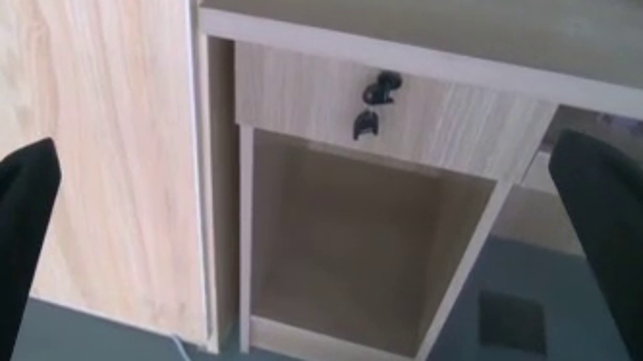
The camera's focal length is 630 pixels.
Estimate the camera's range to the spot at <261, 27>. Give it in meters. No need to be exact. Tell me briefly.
It's 0.54 m away.
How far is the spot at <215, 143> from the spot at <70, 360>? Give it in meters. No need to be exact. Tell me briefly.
Looks like 0.57 m.
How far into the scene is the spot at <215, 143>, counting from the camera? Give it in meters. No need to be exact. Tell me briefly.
Looks like 0.68 m.
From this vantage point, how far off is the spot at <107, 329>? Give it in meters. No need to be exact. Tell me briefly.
The spot at <107, 329> sits about 1.06 m away.
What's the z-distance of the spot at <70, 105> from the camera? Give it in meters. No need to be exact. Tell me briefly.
I'd estimate 0.66 m.
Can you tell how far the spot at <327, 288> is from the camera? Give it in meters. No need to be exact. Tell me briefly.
1.02 m.
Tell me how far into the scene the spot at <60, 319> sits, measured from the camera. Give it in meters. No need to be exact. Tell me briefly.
Around 1.06 m.
